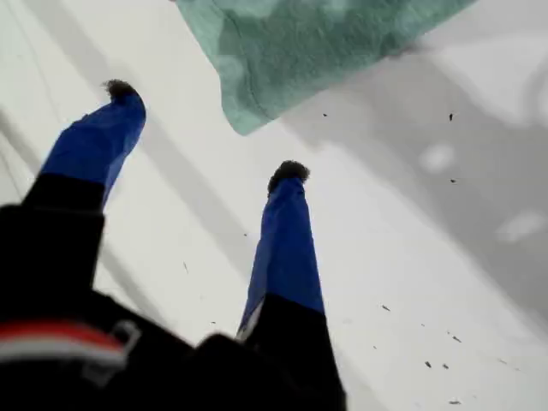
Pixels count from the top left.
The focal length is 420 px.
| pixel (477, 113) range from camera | 0.128 m |
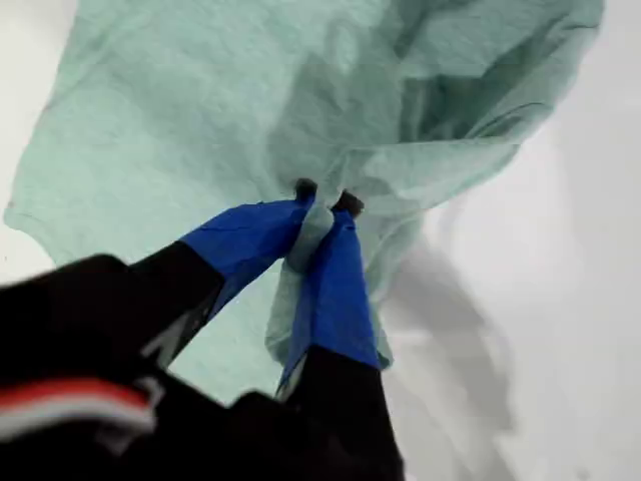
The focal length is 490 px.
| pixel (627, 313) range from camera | 0.199 m |
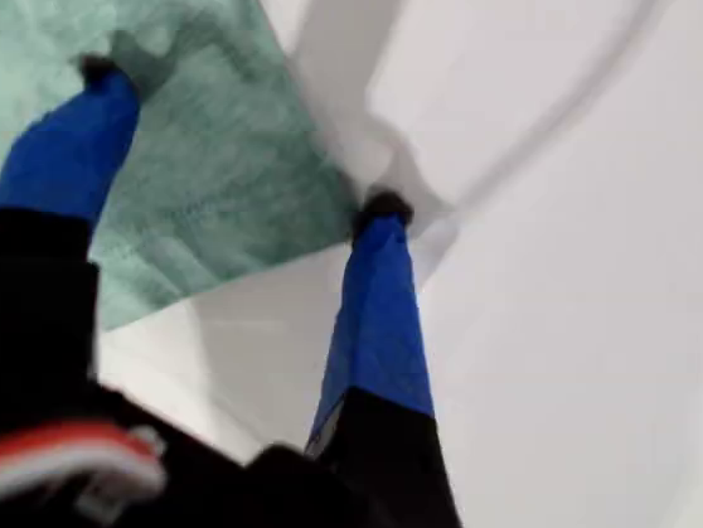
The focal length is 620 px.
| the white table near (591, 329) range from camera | 0.153 m |
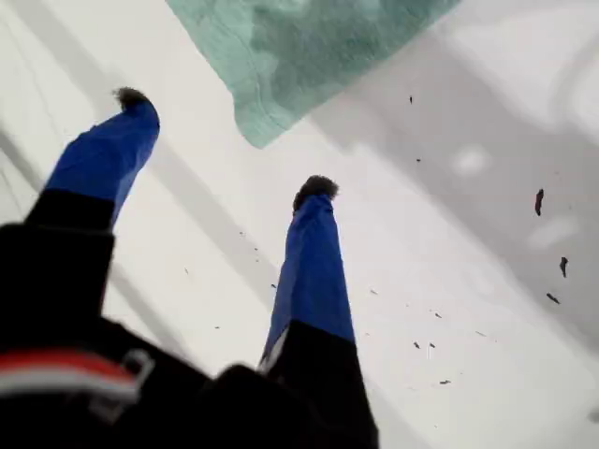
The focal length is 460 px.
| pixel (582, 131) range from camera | 0.139 m |
